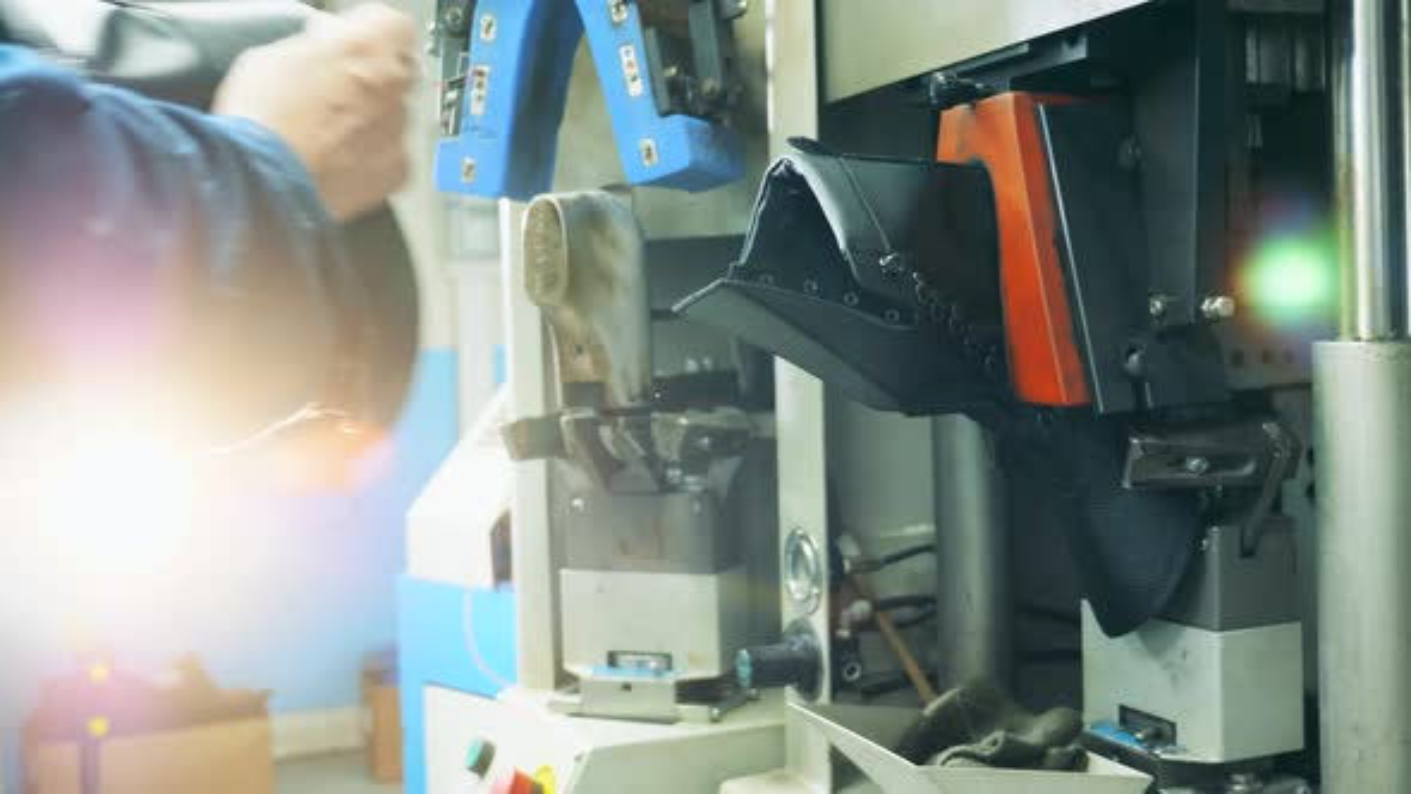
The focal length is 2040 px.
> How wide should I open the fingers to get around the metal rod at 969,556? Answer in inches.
Somewhere near 2.1 in.
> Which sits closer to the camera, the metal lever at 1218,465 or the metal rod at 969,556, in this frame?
the metal lever
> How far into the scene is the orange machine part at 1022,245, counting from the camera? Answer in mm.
Estimated at 1347 mm.
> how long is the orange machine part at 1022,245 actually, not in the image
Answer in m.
It measures roughly 0.208 m.
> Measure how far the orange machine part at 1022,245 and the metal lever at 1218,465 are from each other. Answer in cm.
Close to 19.2 cm.
